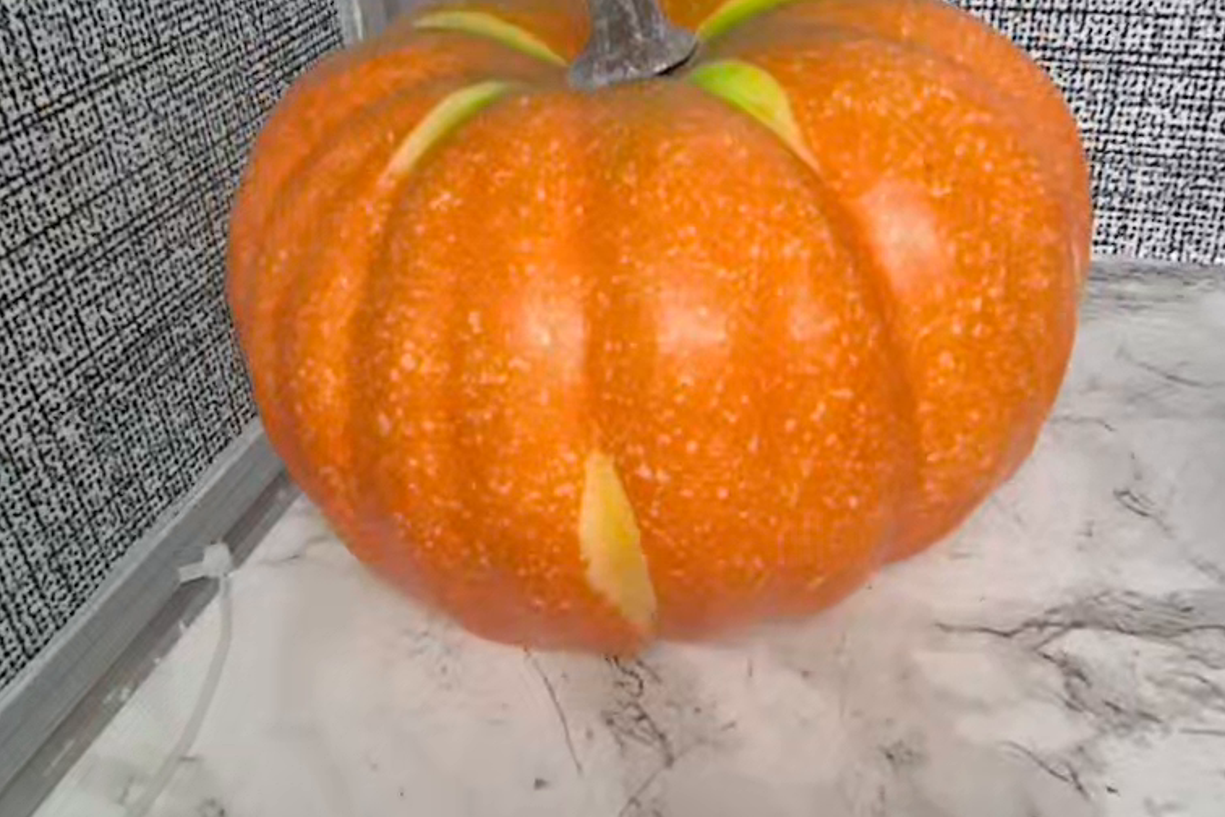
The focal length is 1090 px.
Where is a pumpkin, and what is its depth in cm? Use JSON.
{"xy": [658, 229], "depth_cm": 20.6}
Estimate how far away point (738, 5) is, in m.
0.28
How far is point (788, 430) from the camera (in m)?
0.21
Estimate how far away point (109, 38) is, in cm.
36.2
